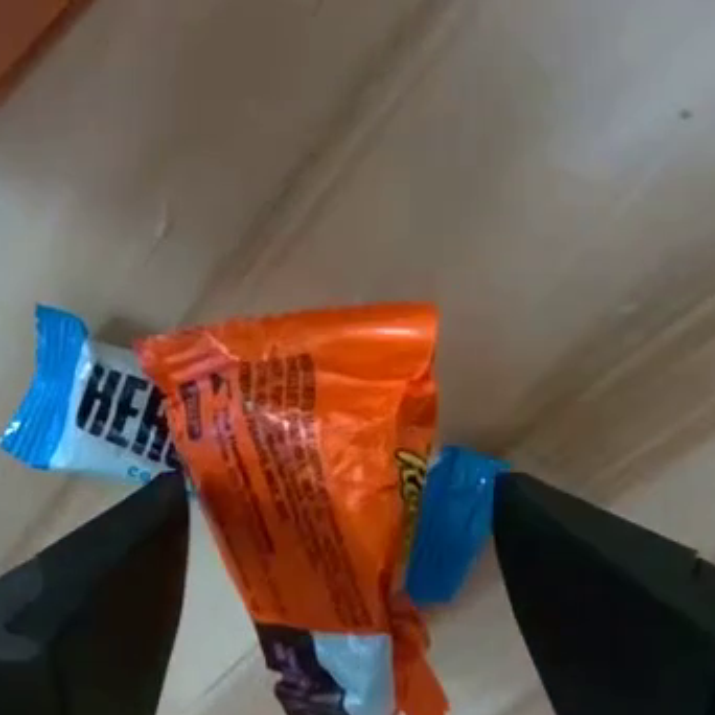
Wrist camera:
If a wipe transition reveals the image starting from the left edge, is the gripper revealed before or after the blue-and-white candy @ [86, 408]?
after

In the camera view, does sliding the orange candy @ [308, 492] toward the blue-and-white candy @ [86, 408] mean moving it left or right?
left

